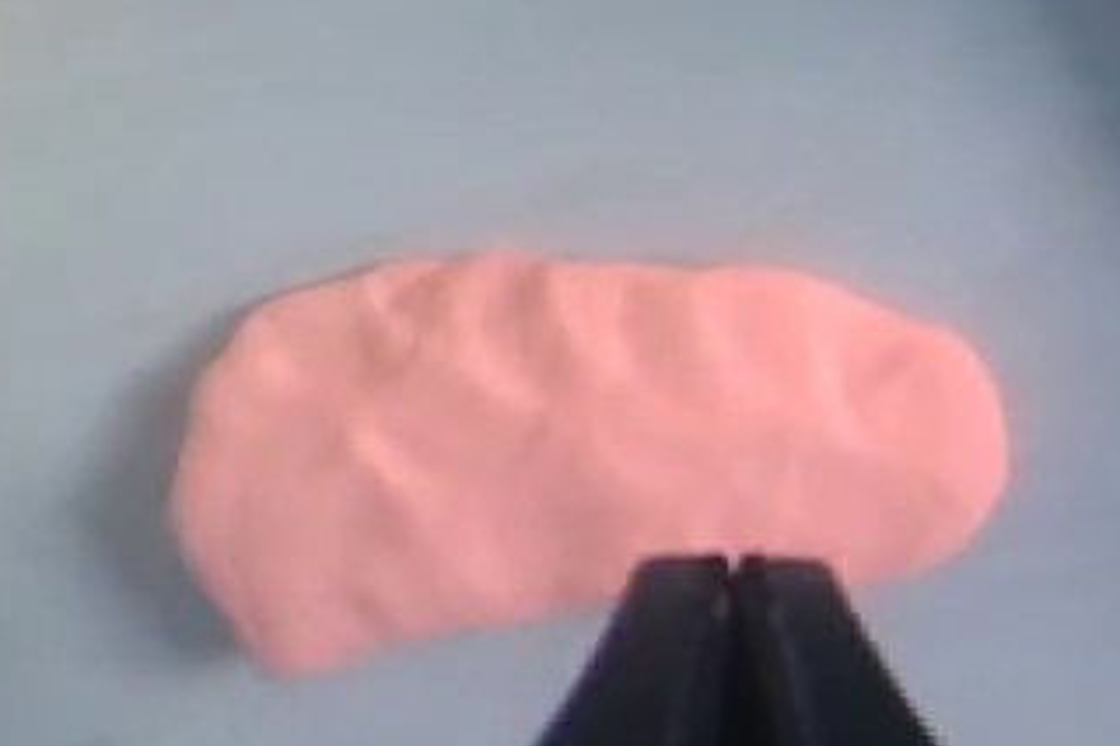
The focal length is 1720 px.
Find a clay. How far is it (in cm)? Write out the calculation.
Pixel: (432, 443)
Edges: (172, 495), (981, 367)
Apparent size = sqrt((981 - 172)**2 + (495 - 367)**2) = 819 px
Actual size ~ 8.3 cm
Distance from the camera = focal length * actual size / apparent size = 1720 * 8.3 / 819 = 17.4 cm
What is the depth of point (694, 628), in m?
0.102
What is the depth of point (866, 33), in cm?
17.0
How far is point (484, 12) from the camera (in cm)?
17.0
